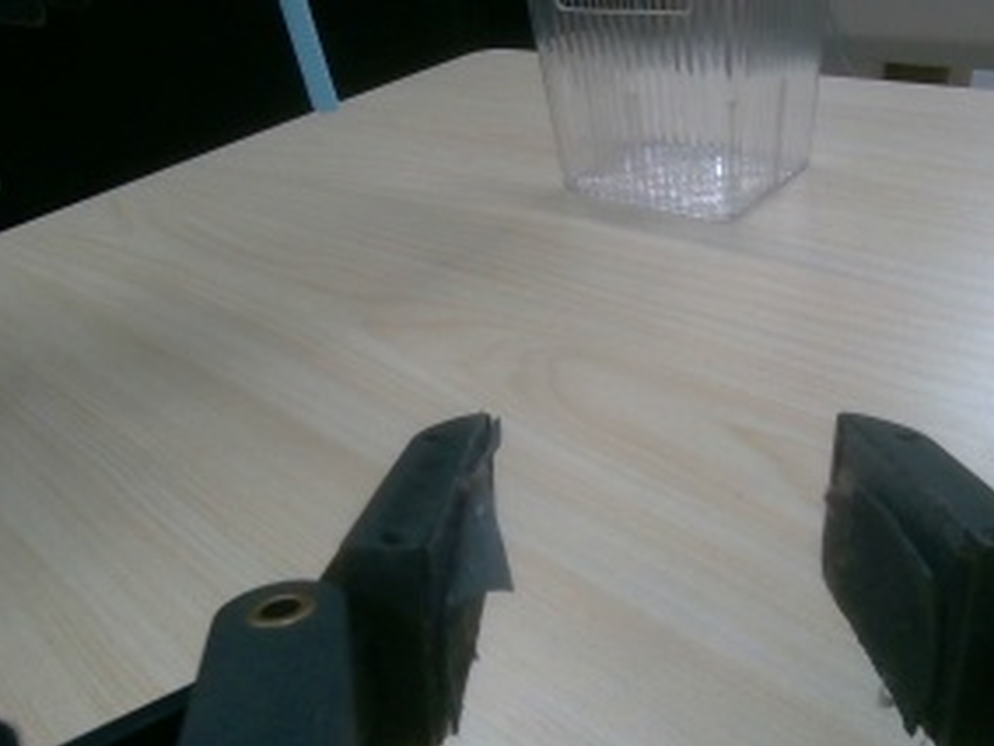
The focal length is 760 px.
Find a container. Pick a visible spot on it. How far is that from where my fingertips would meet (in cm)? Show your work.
Where the fingertips would meet: at (653, 464), depth ≈ 11.2 cm
Container: at (680, 78), depth ≈ 30.4 cm
Ahead = object depth − fingertip depth = 30.4 − 11.2 = 19.2 cm
Right of the fingertips ≈ 2.6 cm
Down from the fingertips ≈ -14.3 cm
Total distance = √(ahead² + right² + down²) = √(19.2² + 2.6² + (-14.3)²) = 24.1 cm
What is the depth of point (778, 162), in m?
0.35
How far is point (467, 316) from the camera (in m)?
0.30
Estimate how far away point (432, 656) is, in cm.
7.2
